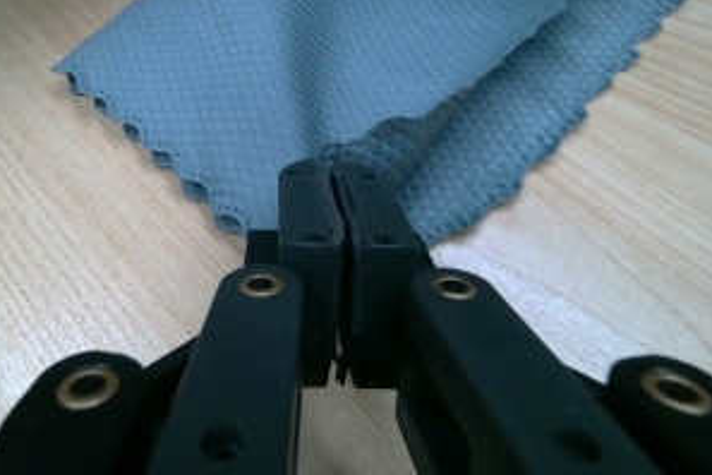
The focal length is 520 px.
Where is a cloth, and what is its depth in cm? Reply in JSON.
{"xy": [399, 37], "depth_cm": 13.6}
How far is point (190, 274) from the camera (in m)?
0.117
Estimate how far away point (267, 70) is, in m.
0.123
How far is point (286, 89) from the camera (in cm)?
11.9
